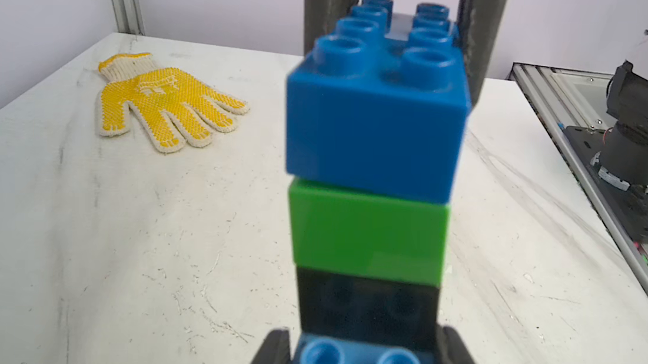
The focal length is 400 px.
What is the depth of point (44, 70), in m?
0.565
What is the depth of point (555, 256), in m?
0.398
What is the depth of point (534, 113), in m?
0.637
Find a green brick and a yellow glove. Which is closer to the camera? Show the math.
Green brick: at (367, 236), depth ≈ 7.7 cm
Yellow glove: at (167, 96), depth ≈ 53.4 cm
Comparison: 7.7 < 53.4
Closer to the camera: green brick
